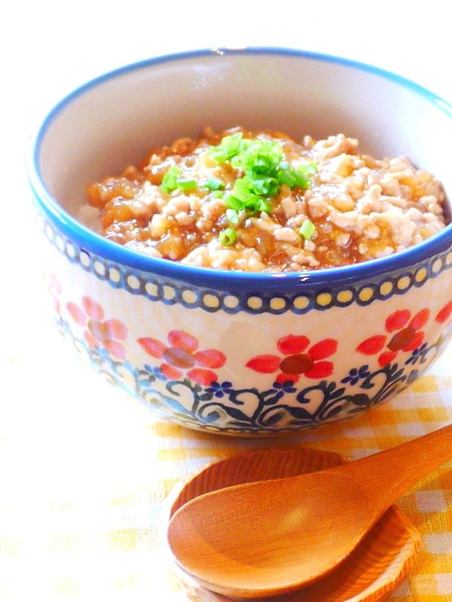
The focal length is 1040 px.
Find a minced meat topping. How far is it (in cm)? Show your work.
Location: (268, 202)
Edge pixels: (90, 202), (442, 202)
Size in the image = 442 - 90 = 352 px
True size ~ 10.8 cm
Distance = focal length * true size / size in the image = 1040 * 10.8 / 352 = 31.9 cm
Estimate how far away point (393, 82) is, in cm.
34.6
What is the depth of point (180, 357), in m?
0.267
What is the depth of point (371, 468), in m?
0.285
